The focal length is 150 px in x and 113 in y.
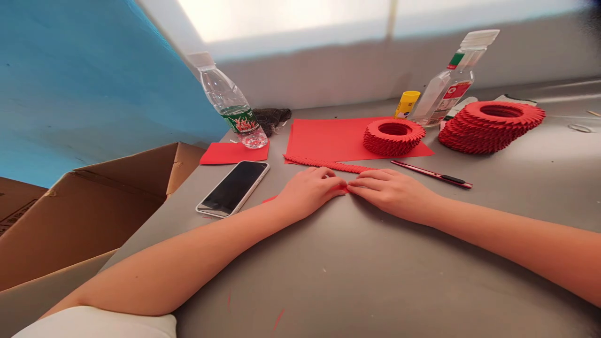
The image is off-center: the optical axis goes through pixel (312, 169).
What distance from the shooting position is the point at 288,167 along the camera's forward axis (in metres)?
0.320

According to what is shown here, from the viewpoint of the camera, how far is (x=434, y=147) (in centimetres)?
32.7

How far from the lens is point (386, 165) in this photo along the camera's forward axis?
29.4 cm

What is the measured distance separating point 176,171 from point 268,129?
1.031ft

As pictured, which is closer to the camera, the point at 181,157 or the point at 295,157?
the point at 295,157

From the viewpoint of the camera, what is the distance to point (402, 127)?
1.028 ft

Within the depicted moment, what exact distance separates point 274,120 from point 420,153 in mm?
400

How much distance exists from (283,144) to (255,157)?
0.085m

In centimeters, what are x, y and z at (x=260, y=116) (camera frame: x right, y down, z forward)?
(-15.7, -21.3, 44.6)

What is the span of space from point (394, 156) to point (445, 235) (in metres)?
0.191

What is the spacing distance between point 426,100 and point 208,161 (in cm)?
55.9

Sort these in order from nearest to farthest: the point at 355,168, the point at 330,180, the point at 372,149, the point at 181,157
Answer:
the point at 330,180 → the point at 355,168 → the point at 372,149 → the point at 181,157

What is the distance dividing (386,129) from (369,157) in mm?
95

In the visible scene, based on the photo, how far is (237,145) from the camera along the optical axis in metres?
0.390

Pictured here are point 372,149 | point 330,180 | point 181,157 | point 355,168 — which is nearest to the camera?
point 330,180

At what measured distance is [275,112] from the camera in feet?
1.512

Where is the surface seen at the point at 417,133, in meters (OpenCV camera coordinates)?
(0.198, -0.090, 0.276)

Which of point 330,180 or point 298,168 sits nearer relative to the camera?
point 330,180

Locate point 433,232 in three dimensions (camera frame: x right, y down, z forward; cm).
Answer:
(16.2, 11.0, 19.5)

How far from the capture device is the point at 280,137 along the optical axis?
414mm

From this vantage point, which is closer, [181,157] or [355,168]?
[355,168]

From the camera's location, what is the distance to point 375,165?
0.973ft

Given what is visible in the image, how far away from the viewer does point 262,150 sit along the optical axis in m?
0.374
